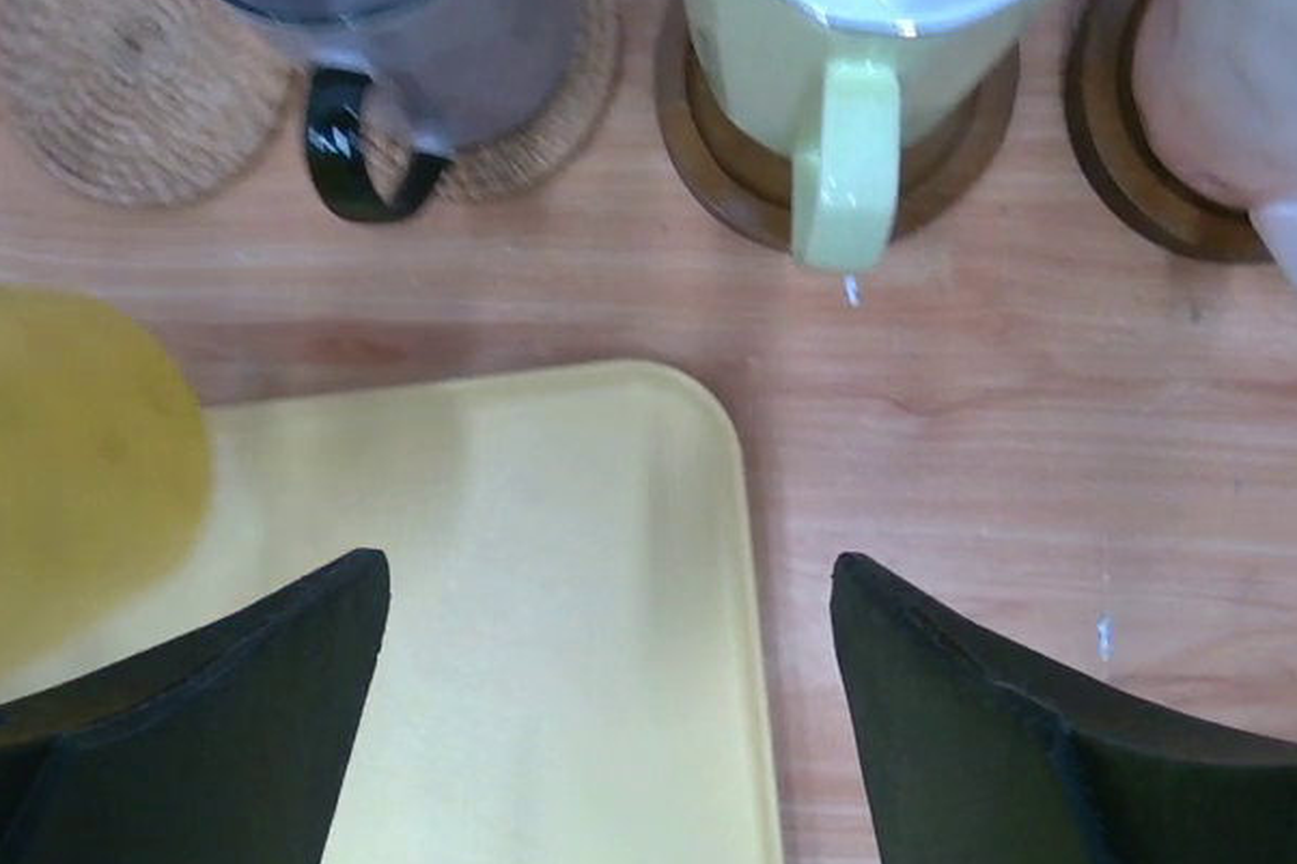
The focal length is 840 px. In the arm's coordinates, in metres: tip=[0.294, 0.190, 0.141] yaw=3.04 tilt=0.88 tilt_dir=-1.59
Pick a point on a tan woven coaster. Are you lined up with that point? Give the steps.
Tan woven coaster: pixel (143, 95)
Going straight down, the gripper lands at: (659, 532)
Gap right in the picture ≈ -0.174 m
Gap up in the picture ≈ 0.145 m
Picture right, in the arm's axes = (cos(yaw), sin(yaw)) = (cos(3.04), sin(3.04)) = (-0.995, 0.101)
Picture up, in the arm's axes = (-sin(yaw), cos(yaw)) = (-0.101, -0.995)
Move = gap right × picture right + gap up × picture up = -0.174 × (-0.995, 0.101) + 0.145 × (-0.101, -0.995) = (0.158, -0.162) m
Goal = tip + move = (0.294, 0.190) + (0.158, -0.162) = (0.452, 0.028) m
Length of the move = √(0.158² + (-0.162)²) = 0.226 m
Lined up (within 0.02 m)? 0.226 ≥ 0.02, so no
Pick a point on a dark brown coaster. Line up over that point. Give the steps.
Dark brown coaster: pixel (737, 179)
Going straight down, the gripper lands at: (659, 532)
Gap right in the picture ≈ 0.025 m
Gap up in the picture ≈ 0.109 m
Picture right, in the arm's axes = (cos(yaw), sin(yaw)) = (cos(3.04), sin(3.04)) = (-0.995, 0.101)
Picture up, in the arm's axes = (-sin(yaw), cos(yaw)) = (-0.101, -0.995)
Move = gap right × picture right + gap up × picture up = 0.025 × (-0.995, 0.101) + 0.109 × (-0.101, -0.995) = (-0.036, -0.106) m
Goal = tip + move = (0.294, 0.190) + (-0.036, -0.106) = (0.258, 0.084) m
Length of the move = √((-0.036)² + (-0.106)²) = 0.112 m
Lined up before the move (within 0.02 m)? 0.112 ≥ 0.02, so no
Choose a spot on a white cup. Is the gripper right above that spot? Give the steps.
White cup: pixel (1235, 61)
Going straight down, the gripper lands at: (659, 532)
Gap right in the picture ≈ 0.141 m
Gap up in the picture ≈ 0.116 m
Picture right, in the arm's axes = (cos(yaw), sin(yaw)) = (cos(3.04), sin(3.04)) = (-0.995, 0.101)
Picture up, in the arm's axes = (-sin(yaw), cos(yaw)) = (-0.101, -0.995)
Move = gap right × picture right + gap up × picture up = 0.141 × (-0.995, 0.101) + 0.116 × (-0.101, -0.995) = (-0.152, -0.101) m
Goal = tip + move = (0.294, 0.190) + (-0.152, -0.101) = (0.142, 0.089) m
Length of the move = √((-0.152)² + (-0.101)²) = 0.182 m
Lined up (within 0.02 m)? 0.182 ≥ 0.02, so no
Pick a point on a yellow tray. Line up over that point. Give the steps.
Yellow tray: pixel (559, 804)
Going straight down, the gripper lands at: (659, 532)
Gap right in the picture ≈ -0.033 m
Gap up in the picture ≈ -0.091 m
Picture right, in the arm's axes = (cos(yaw), sin(yaw)) = (cos(3.04), sin(3.04)) = (-0.995, 0.101)
Picture up, in the arm's axes = (-sin(yaw), cos(yaw)) = (-0.101, -0.995)
Move = gap right × picture right + gap up × picture up = -0.033 × (-0.995, 0.101) + (-0.091) × (-0.101, -0.995) = (0.042, 0.087) m
Goal = tip + move = (0.294, 0.190) + (0.042, 0.087) = (0.336, 0.277) m
Length of the move = √(0.042² + 0.087²) = 0.097 m
Lined up before the move (within 0.02 m)? 0.097 ≥ 0.02, so no
